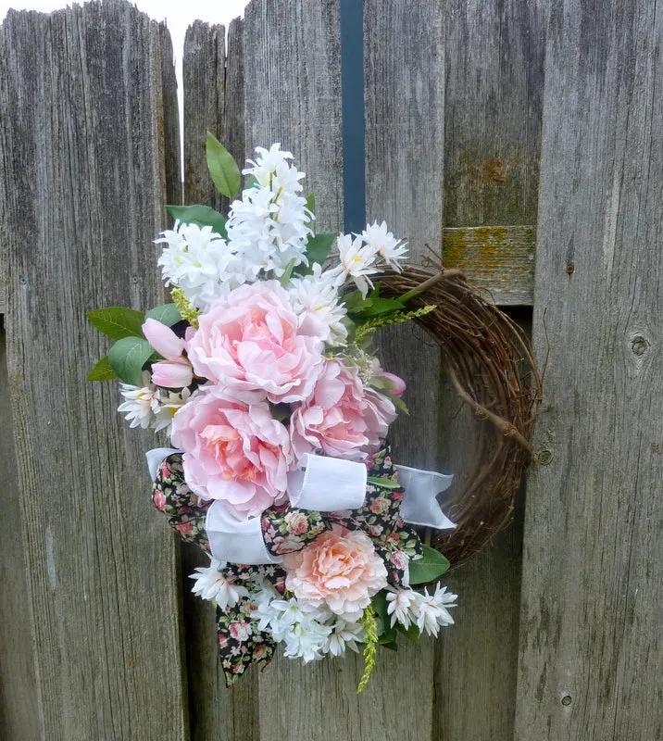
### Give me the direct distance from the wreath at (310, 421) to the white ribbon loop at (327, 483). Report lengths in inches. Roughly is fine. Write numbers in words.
two inches

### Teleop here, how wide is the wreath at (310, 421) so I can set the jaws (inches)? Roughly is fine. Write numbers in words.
eleven inches

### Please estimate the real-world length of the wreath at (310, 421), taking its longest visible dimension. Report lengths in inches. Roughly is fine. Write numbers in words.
sixteen inches

